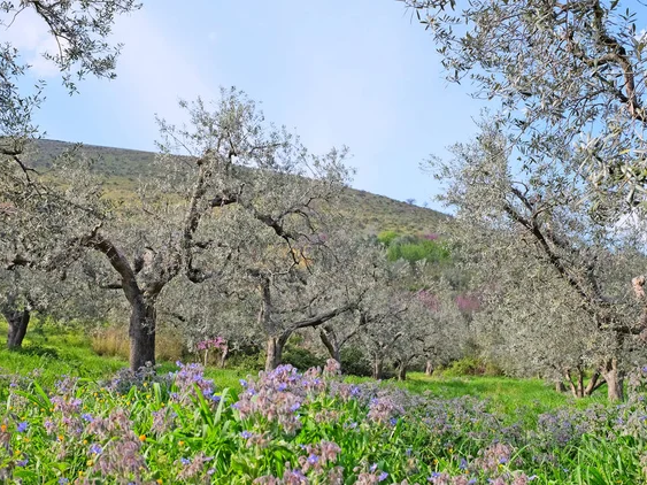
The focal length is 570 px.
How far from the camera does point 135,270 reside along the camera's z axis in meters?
15.6

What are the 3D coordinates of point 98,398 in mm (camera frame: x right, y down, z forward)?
(-2900, 2005, 7270)

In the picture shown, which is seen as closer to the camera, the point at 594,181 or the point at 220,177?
the point at 594,181

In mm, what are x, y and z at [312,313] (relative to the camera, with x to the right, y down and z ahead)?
(-451, 2764, 22153)

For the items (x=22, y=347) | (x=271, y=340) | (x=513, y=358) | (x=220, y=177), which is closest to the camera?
(x=220, y=177)

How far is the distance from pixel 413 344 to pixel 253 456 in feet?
106

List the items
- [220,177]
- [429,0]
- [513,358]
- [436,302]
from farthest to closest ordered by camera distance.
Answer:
1. [436,302]
2. [513,358]
3. [220,177]
4. [429,0]

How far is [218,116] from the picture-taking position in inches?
612

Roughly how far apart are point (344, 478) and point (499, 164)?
9.16 m

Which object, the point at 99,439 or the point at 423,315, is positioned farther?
the point at 423,315

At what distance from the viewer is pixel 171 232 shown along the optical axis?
14.6 metres

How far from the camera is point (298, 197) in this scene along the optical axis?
16182 millimetres

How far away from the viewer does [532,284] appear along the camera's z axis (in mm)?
13327

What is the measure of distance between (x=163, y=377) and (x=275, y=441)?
5.08m

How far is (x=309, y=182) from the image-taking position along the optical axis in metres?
16.5

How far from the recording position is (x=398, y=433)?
596 cm

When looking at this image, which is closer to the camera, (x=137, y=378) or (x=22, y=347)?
(x=137, y=378)

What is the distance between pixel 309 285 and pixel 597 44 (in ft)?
45.6

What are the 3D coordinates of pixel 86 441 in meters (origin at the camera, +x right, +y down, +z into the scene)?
(-1.94, 1.63, 4.62)

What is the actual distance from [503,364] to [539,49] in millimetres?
35192

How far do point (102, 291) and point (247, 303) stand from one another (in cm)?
893

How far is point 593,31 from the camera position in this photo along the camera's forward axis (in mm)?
6541

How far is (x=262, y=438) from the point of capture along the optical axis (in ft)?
11.5
